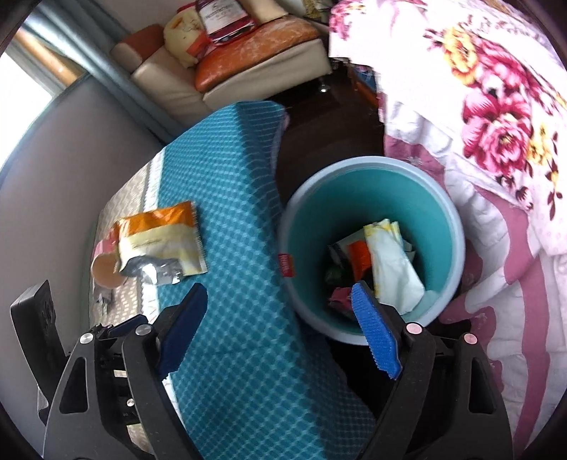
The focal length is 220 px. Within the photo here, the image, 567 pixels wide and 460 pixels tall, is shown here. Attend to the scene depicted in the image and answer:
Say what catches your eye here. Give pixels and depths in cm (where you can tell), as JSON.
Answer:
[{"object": "grey wall", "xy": [70, 141]}, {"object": "white tissue", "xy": [394, 269], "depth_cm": 30.0}, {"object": "pink floral cover", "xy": [497, 106]}, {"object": "teal trash bin", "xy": [458, 226], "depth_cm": 19.5}, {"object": "snack bag", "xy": [159, 241], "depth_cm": 23.3}, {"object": "cup", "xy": [105, 271], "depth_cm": 27.9}]

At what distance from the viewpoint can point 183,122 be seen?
94.9cm

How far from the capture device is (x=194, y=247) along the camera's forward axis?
0.831 feet

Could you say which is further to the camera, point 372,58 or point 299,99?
point 299,99

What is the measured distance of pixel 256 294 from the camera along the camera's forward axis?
20.7 centimetres

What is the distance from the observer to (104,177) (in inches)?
25.06

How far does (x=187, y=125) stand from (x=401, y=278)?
1143 mm

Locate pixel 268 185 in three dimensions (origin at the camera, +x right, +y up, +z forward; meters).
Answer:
(-0.021, 0.065, 0.310)

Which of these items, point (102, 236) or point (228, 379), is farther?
point (102, 236)

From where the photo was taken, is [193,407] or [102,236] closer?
[193,407]

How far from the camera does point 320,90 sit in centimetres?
105.3

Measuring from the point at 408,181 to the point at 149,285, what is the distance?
398mm

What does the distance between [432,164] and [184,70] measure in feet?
4.003

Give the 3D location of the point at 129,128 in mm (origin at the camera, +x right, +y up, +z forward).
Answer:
(-783, 518, 825)

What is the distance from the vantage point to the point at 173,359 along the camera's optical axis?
0.068 m

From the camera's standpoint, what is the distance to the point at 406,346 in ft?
0.218

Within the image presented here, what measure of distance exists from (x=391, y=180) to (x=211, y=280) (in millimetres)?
269

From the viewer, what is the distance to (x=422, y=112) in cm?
27.4
